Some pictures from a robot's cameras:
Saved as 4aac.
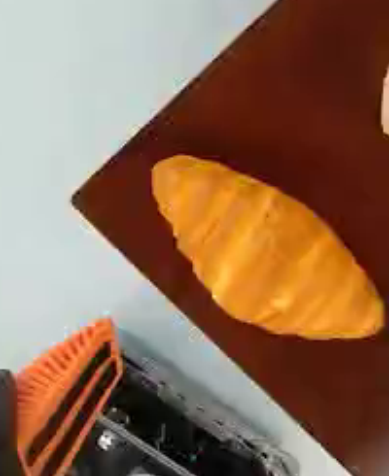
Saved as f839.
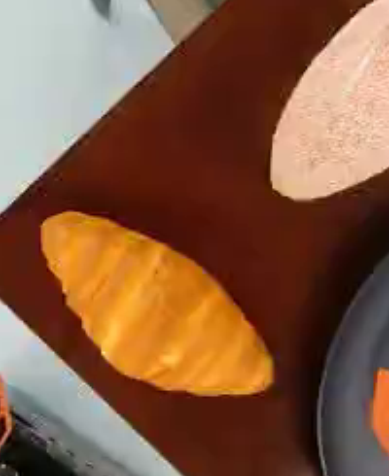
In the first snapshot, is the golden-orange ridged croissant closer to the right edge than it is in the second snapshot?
Yes.

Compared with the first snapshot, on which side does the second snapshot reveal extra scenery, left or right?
Right.

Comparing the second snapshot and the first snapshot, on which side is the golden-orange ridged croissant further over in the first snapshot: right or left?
Right.

